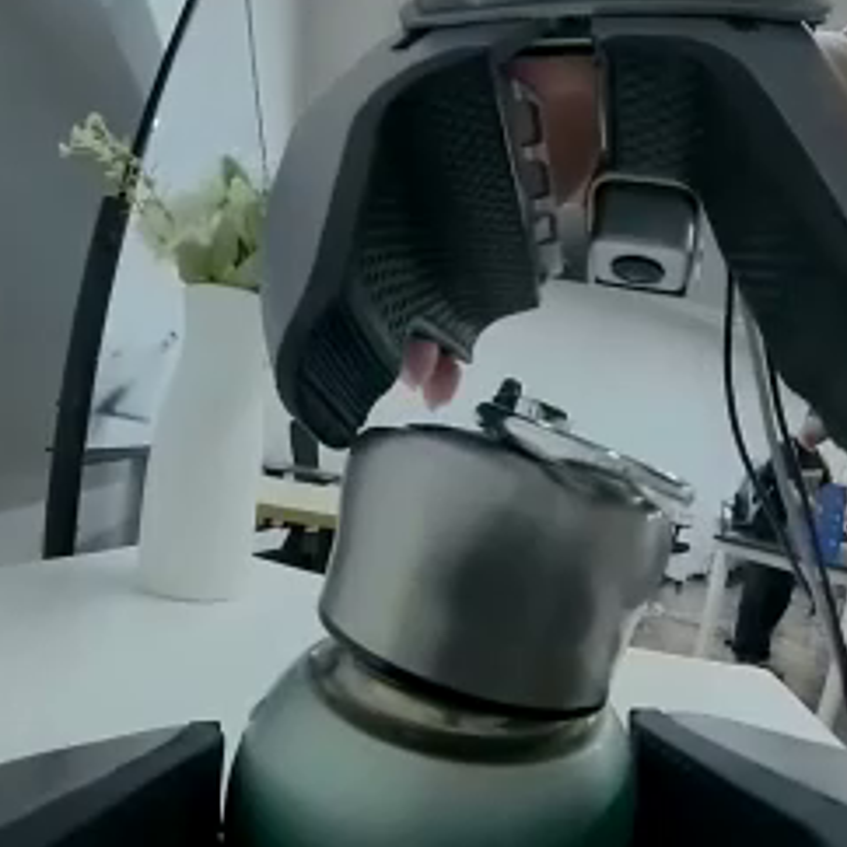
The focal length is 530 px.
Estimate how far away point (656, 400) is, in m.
4.75
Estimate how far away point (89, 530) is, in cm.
135.4
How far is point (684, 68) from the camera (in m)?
0.09
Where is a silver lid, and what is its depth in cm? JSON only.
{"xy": [495, 561], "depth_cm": 7.5}
